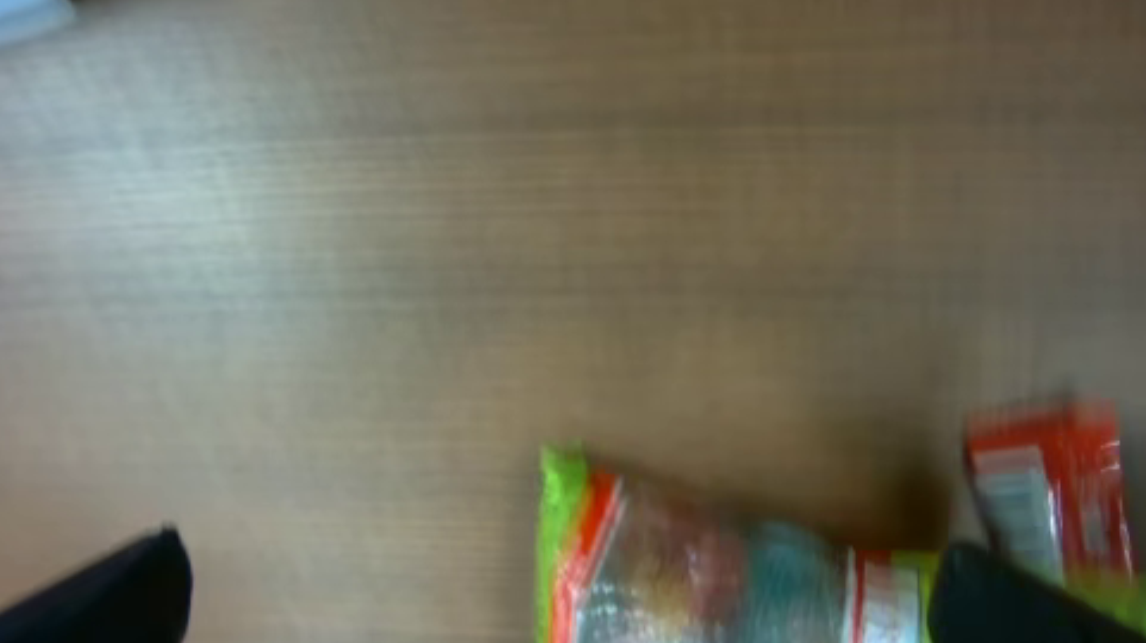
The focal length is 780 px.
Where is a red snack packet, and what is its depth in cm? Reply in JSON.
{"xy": [1047, 470], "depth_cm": 20.7}
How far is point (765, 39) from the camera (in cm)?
20.4
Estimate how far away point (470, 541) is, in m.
0.233
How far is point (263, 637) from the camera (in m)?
0.247
